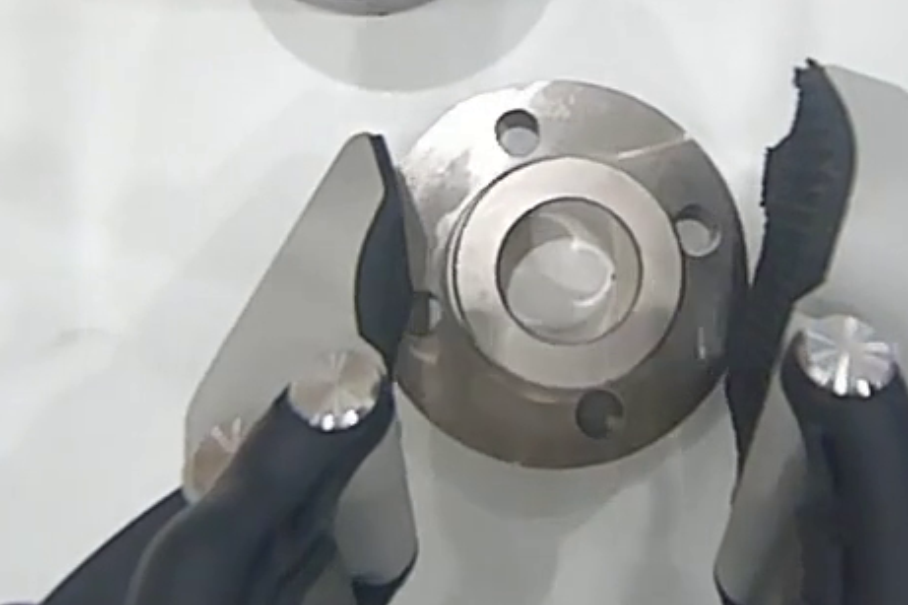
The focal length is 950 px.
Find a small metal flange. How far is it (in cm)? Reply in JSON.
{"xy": [574, 231], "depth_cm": 12.9}
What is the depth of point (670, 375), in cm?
12.6
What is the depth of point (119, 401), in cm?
14.0
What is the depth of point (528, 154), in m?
0.132
